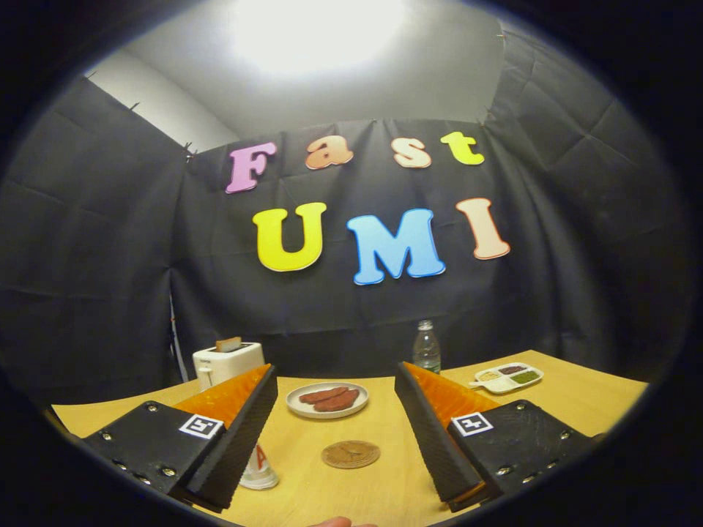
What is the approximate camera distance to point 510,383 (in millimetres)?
381

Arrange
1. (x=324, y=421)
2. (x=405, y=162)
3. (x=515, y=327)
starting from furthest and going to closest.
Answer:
1. (x=405, y=162)
2. (x=515, y=327)
3. (x=324, y=421)

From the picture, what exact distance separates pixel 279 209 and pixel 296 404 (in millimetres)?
785

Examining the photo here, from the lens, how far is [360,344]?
774 mm

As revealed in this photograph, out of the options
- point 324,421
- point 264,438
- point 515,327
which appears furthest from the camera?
point 515,327

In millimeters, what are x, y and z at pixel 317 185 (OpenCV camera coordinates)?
(-134, -361, 912)

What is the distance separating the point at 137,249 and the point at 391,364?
44.93 inches

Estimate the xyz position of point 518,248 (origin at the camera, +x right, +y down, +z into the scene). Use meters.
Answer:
(0.656, -0.075, 0.780)

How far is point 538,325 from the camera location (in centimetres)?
69.9

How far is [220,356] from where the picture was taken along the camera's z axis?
43.5cm

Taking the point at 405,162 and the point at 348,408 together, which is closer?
the point at 348,408

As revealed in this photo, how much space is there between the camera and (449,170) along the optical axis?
0.883 meters

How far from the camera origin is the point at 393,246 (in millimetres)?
836

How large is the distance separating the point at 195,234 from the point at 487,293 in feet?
4.039

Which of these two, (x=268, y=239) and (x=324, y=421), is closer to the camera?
(x=324, y=421)

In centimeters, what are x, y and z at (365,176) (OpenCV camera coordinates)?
(5.7, -40.2, 90.3)

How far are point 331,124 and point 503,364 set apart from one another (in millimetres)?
1304

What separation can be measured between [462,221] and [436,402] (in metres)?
0.872

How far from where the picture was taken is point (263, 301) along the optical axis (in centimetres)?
83.1

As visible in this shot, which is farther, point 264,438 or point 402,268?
point 402,268

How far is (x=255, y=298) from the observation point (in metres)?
0.835

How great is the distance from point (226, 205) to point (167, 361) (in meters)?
0.872

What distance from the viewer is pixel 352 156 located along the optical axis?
0.929 metres
